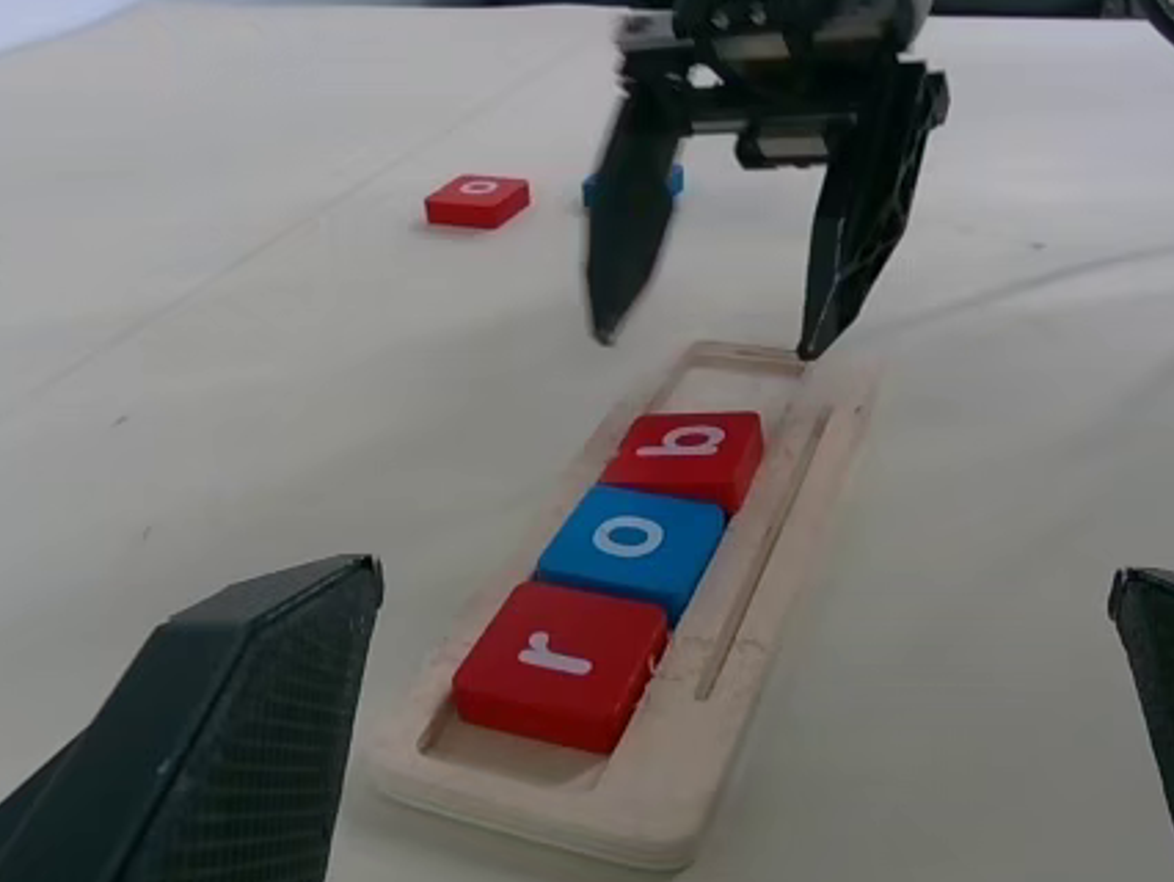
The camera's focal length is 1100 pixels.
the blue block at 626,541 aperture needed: 3 cm
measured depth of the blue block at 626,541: 23 cm
